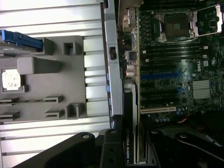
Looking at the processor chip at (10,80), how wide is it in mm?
The estimated width of the processor chip at (10,80) is 44 millimetres.
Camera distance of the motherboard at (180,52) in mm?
The motherboard at (180,52) has a depth from the camera of 398 millimetres.
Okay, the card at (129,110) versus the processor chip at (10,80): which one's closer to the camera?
Looking at the card at (129,110) and the processor chip at (10,80), what sits nearer the lens is the card.
